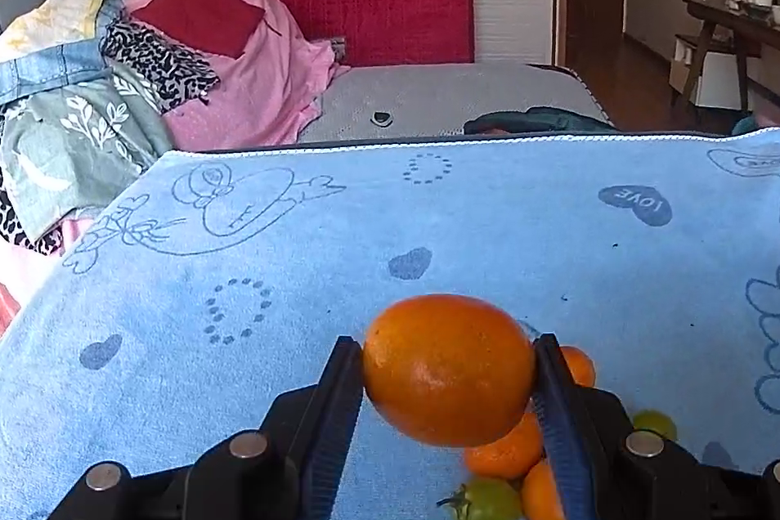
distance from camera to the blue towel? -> 36.0 centimetres from the camera.
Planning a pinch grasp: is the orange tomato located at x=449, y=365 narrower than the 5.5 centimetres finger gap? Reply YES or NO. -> YES
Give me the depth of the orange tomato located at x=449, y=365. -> Roughly 10.5 centimetres from the viewpoint.
